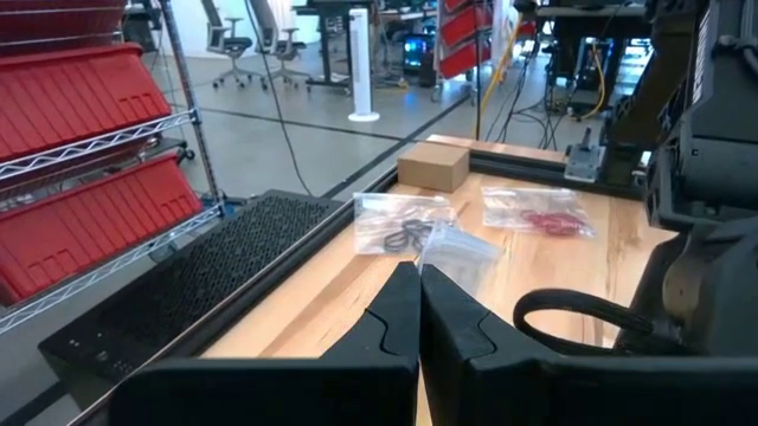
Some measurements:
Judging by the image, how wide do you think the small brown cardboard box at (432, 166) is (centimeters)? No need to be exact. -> 14 cm, roughly.
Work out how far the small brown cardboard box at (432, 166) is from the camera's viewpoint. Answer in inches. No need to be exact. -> It's 27 in away.
